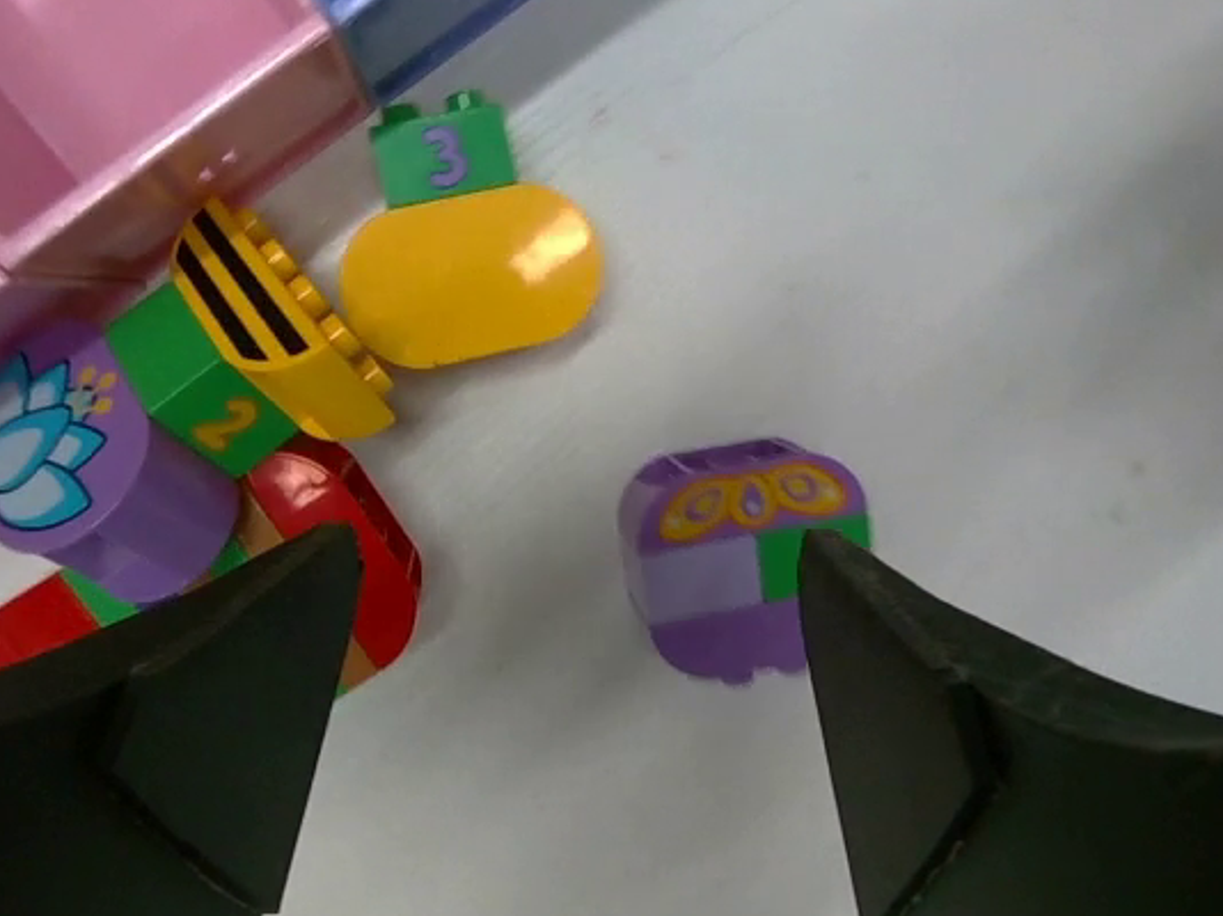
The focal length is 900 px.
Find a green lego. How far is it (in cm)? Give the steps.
Location: (452, 152)
Edges: (377, 160), (505, 135)
Apparent size = √((505 - 377)² + (160 - 135)²) = 130 px
Actual size ≈ 3.1 cm
Distance from the camera = focal length · actual size / apparent size = 900 · 3.1 / 130 = 21.5 cm
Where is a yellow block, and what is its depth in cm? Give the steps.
Location: (477, 275)
Edges: (455, 196), (486, 354)
Apparent size = √((486 - 455)² + (354 - 196)²) = 161 px
Actual size ≈ 3.8 cm
Distance from the camera = focal length · actual size / apparent size = 900 · 3.8 / 161 = 21.2 cm
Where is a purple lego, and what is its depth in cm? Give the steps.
Location: (85, 484)
Edges: (13, 548), (152, 422)
Apparent size = √((152 - 13)² + (548 - 422)²) = 188 px
Actual size ≈ 3.6 cm
Distance from the camera = focal length · actual size / apparent size = 900 · 3.6 / 188 = 17.2 cm
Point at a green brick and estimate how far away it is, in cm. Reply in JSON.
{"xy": [777, 546], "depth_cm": 23.8}
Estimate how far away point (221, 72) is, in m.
0.23
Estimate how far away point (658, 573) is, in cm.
23.5
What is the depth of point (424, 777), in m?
0.27
